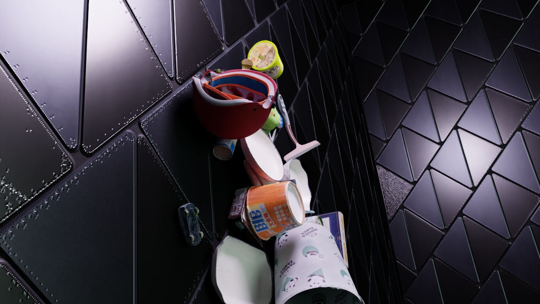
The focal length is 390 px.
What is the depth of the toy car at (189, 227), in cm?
82.8
